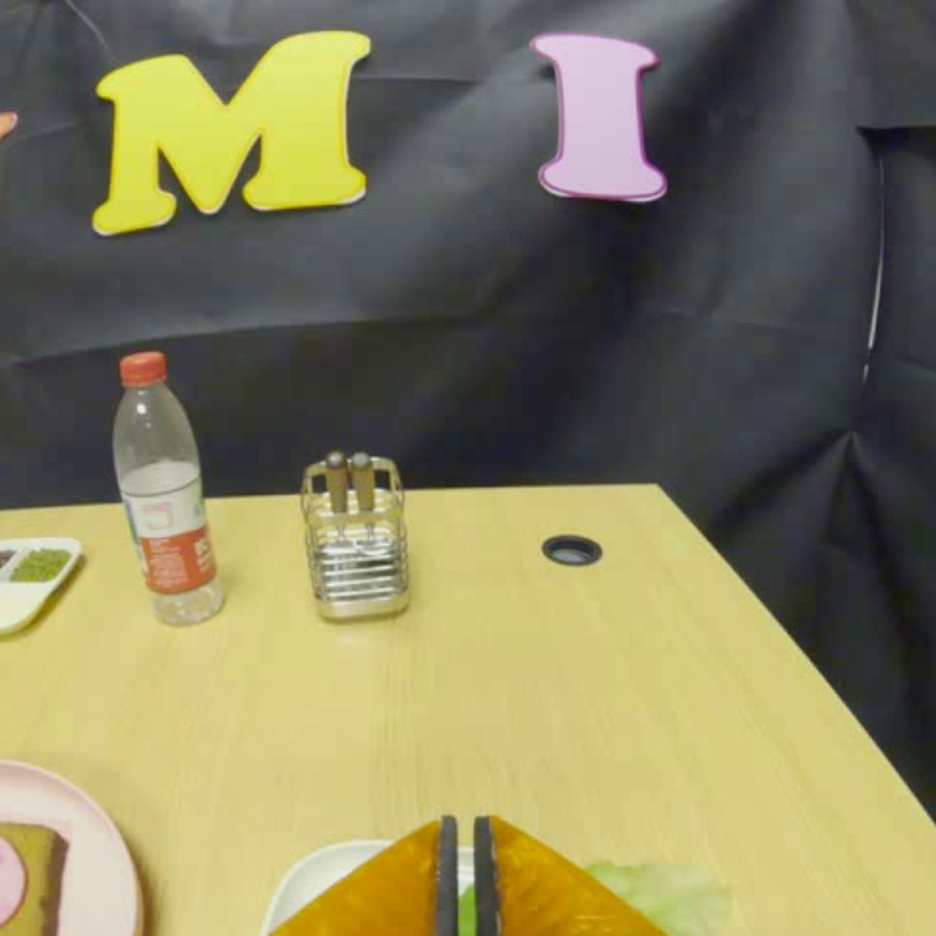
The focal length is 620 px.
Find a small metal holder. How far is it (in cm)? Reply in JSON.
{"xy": [351, 507], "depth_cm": 43.3}
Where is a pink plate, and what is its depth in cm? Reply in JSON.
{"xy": [16, 793], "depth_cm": 25.6}
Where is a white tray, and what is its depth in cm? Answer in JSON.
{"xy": [6, 604], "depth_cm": 43.2}
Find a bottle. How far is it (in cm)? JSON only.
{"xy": [153, 430], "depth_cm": 37.9}
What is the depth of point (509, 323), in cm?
76.0
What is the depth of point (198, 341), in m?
0.688
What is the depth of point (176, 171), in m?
0.555
